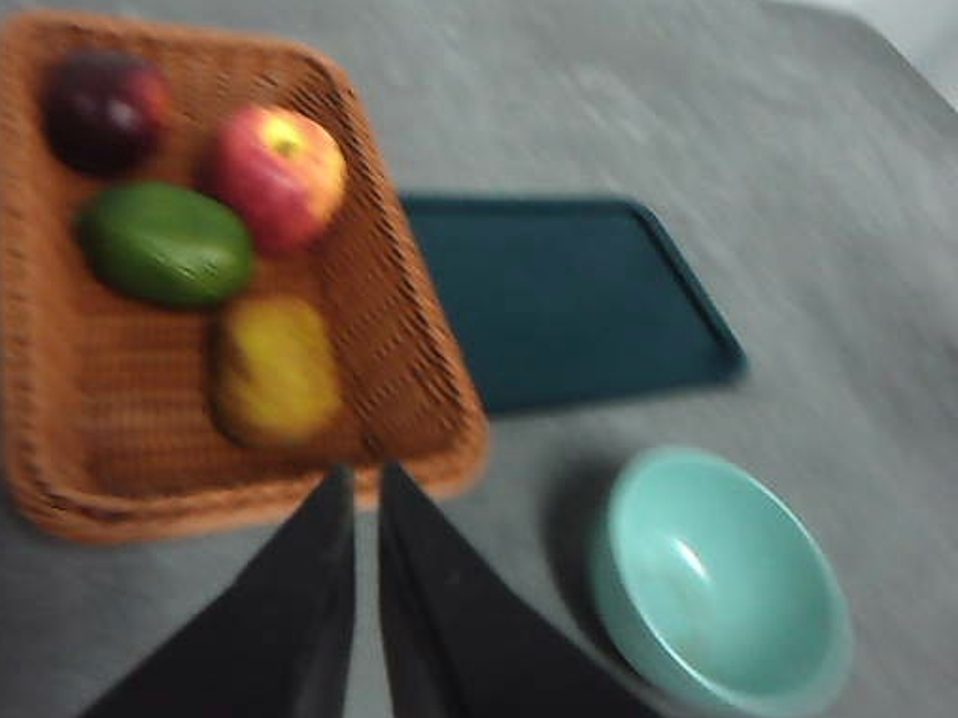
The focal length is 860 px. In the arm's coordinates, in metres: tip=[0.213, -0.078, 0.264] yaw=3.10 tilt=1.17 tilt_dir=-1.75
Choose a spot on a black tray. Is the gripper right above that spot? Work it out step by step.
Black tray: at (564, 301)
Spot straight below the gripper: below the picture
Offset right in the picture ≈ 0.204 m
Offset up in the picture ≈ 0.310 m
Picture right, in the arm's axes = (cos(yaw), sin(yaw)) = (cos(3.10), sin(3.10)) = (-0.999, 0.042)
Picture up, in the arm's axes = (-sin(yaw), cos(yaw)) = (-0.042, -0.999)
Move = offset right * picture right + offset up * picture up = 0.204 * (-0.999, 0.042) + 0.310 * (-0.042, -0.999) = (-0.217, -0.301) m
Target = tip + move = (0.213, -0.078) + (-0.217, -0.301) = (-0.004, -0.379) m
Distance to move = sqrt((-0.217)^2 + (-0.301)^2) = 0.371 m
Lined up (within 0.02 m)? 0.371 >= 0.02, so no
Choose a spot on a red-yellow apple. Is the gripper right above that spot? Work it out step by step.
Red-yellow apple: at (276, 170)
Spot straight below the gripper: below the picture
Offset right in the picture ≈ 0.003 m
Offset up in the picture ≈ 0.269 m
Picture right, in the arm's axes = (cos(yaw), sin(yaw)) = (cos(3.10), sin(3.10)) = (-0.999, 0.042)
Picture up, in the arm's axes = (-sin(yaw), cos(yaw)) = (-0.042, -0.999)
Move = offset right * picture right + offset up * picture up = 0.003 * (-0.999, 0.042) + 0.269 * (-0.042, -0.999) = (-0.014, -0.269) m
Target = tip + move = (0.213, -0.078) + (-0.014, -0.269) = (0.199, -0.347) m
Distance to move = sqrt((-0.014)^2 + (-0.269)^2) = 0.269 m
Lined up (within 0.02 m)? 0.269 >= 0.02, so no
